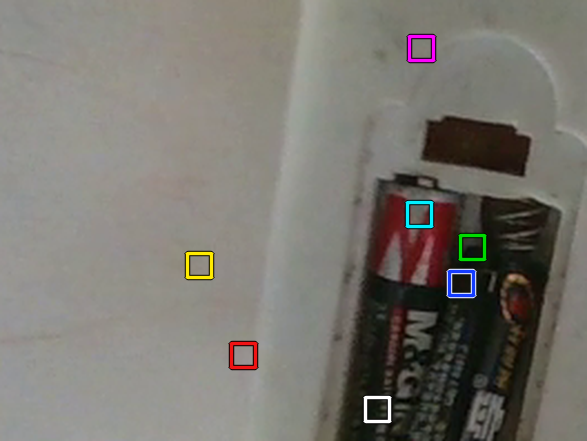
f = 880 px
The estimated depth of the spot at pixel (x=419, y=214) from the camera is 0.10 meters.
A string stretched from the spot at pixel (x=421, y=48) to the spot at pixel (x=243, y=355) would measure 0.05 meters.
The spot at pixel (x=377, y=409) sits 0.11 meters from the camera.
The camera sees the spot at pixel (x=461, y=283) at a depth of 0.10 meters.
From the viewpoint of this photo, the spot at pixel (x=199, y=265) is 0.13 meters away.
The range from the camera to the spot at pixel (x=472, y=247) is 0.10 meters.
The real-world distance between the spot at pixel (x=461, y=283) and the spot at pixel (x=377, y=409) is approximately 0.02 meters.
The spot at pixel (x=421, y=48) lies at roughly 0.10 meters from the camera.
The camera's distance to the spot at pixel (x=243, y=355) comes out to 0.13 meters.
